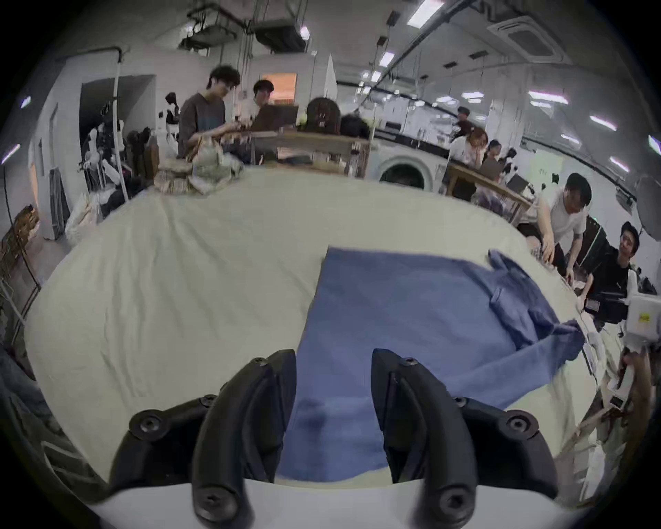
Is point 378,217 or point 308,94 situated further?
point 308,94

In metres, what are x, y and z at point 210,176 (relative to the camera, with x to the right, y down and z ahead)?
(-0.423, -0.313, 0.559)

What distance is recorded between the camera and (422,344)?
0.786 ft

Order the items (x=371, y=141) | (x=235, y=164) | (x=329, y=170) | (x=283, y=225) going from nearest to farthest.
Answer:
(x=283, y=225) → (x=235, y=164) → (x=371, y=141) → (x=329, y=170)

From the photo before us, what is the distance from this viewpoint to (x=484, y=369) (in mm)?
206

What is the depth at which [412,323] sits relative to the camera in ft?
0.869

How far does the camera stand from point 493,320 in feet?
0.920

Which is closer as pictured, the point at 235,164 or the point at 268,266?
the point at 268,266

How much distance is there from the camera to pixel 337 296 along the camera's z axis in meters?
0.285

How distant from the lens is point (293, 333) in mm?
234

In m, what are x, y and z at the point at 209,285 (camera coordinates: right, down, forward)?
(-0.188, 0.031, 0.267)

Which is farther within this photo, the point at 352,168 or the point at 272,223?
the point at 352,168

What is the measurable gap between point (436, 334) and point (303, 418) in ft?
0.700

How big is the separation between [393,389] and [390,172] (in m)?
1.412

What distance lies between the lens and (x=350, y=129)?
111.3 cm

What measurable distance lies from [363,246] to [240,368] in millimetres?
312

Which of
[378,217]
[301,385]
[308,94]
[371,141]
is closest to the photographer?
[301,385]

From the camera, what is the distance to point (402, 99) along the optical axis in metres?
5.062

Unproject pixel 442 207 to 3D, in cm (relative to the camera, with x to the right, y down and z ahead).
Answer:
(48.6, -24.9, 74.0)

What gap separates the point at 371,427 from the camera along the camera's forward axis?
154mm

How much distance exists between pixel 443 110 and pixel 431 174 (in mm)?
7266

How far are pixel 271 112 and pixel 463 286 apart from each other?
1428 mm

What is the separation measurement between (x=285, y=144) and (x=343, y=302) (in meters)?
1.323
